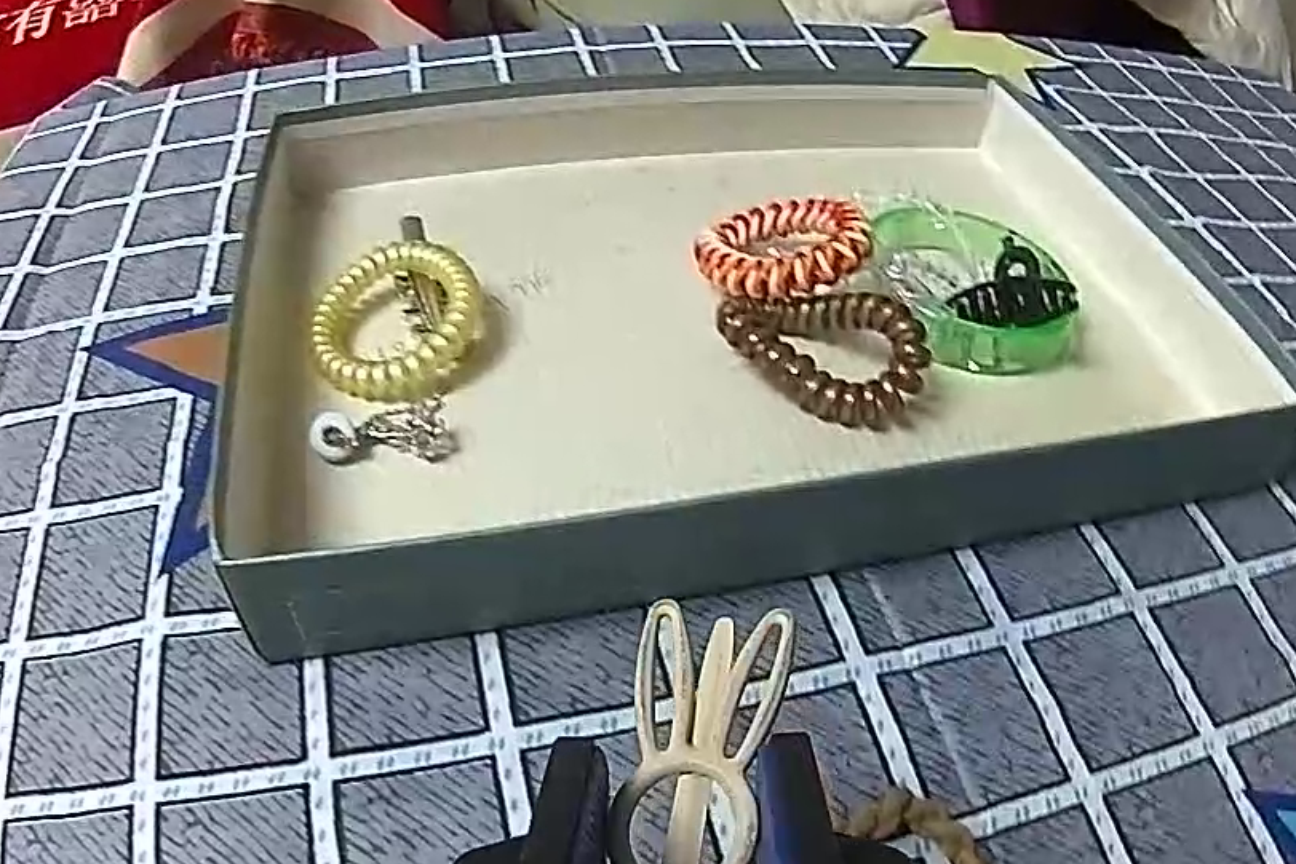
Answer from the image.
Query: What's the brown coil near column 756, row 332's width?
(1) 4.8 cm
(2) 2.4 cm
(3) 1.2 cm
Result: (1) 4.8 cm
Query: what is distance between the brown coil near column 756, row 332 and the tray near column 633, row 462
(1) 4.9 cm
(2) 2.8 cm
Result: (1) 4.9 cm
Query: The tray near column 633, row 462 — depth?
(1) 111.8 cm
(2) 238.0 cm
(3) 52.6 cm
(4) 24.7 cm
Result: (4) 24.7 cm
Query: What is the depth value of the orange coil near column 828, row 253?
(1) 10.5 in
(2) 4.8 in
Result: (1) 10.5 in
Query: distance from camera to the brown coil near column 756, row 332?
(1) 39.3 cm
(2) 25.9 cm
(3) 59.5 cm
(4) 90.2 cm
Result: (2) 25.9 cm
